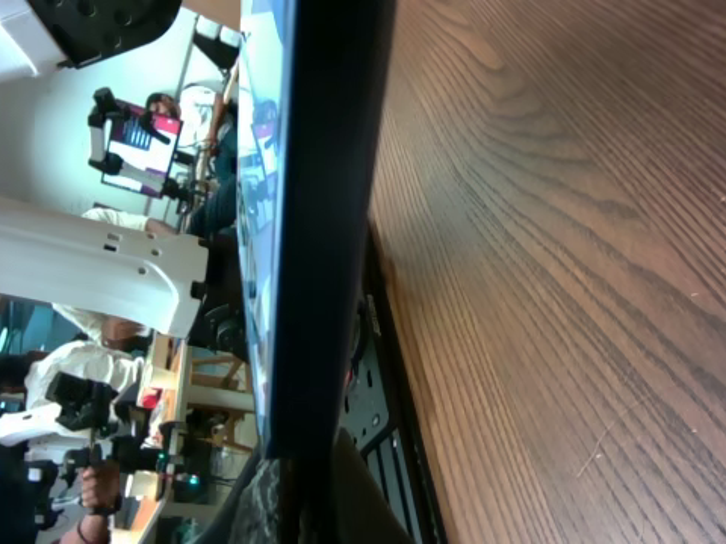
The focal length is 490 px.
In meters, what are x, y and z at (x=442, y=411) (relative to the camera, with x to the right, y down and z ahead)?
(0.054, 0.098, 0.348)

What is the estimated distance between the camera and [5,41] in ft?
0.649

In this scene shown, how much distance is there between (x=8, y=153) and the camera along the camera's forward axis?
148.68 inches

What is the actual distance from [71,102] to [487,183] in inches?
172.86

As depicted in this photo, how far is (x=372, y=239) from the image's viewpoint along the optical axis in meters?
0.522

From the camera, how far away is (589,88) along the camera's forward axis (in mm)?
306

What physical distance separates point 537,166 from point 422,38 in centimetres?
28.3

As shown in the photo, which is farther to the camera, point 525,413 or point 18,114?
point 18,114

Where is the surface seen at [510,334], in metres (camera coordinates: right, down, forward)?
(0.090, 0.039, 0.311)

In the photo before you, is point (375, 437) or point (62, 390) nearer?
point (375, 437)

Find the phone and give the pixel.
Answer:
(325, 227)

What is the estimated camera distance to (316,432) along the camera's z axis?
64mm

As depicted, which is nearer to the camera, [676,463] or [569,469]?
[676,463]

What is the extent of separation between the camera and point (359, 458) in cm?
7.6

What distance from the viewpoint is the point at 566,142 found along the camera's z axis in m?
0.312

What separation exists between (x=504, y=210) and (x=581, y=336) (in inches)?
4.40

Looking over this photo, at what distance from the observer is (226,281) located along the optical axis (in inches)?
13.46

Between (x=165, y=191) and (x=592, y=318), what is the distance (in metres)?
3.430
